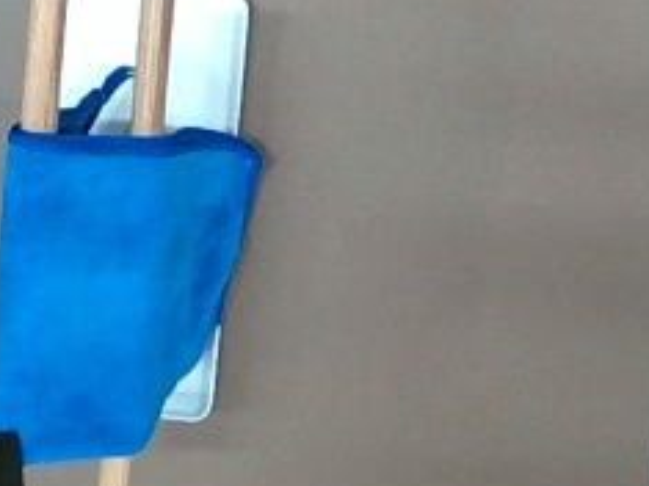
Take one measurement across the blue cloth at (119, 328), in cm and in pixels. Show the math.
Physical size: about 15.1 cm
Edge pixels: (109, 457), (135, 138)
Size in pixels = sqrt((135 - 109)^2 + (457 - 138)^2) = 320 px
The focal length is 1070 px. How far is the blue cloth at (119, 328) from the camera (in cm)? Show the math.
Depth = focal length * physical size / size in pixels = 1070 * 15.1 / 320 = 50.5 cm
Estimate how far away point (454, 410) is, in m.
0.611
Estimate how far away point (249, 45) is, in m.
0.593
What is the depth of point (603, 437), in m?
0.615
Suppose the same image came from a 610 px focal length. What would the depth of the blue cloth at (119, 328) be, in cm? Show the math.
Depth = focal length * physical size / size in pixels = 610 * 15.1 / 320 = 28.8 cm
